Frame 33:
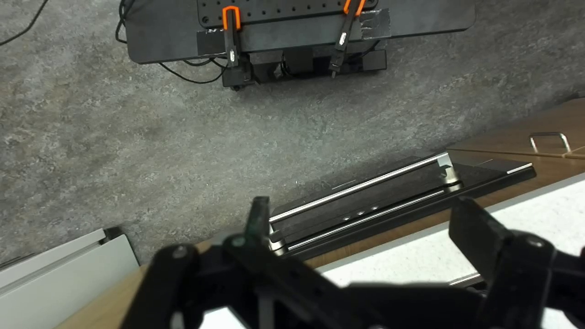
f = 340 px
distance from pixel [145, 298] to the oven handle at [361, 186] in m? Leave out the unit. 0.697
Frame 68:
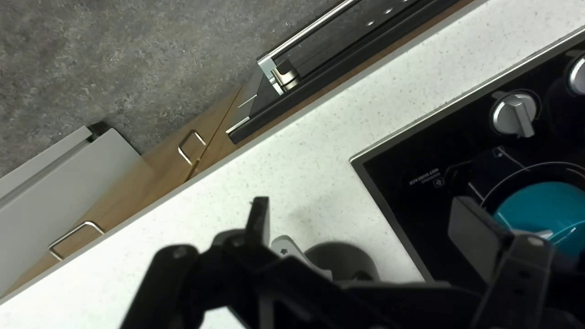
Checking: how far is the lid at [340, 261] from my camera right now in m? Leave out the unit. 0.383
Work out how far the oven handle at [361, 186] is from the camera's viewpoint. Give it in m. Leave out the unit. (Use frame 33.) 0.759
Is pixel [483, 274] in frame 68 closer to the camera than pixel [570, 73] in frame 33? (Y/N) Y
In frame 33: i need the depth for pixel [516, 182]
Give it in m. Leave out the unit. 0.561
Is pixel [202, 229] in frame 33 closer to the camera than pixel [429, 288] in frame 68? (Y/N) N
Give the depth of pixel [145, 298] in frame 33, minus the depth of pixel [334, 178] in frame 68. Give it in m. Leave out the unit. -0.292
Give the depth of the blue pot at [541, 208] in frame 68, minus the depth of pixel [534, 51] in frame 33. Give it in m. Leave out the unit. -0.906
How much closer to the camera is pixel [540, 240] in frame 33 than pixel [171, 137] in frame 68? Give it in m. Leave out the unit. 1.119
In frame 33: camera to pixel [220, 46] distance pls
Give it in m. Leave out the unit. 0.602
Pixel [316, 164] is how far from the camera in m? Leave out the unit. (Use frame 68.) 0.372
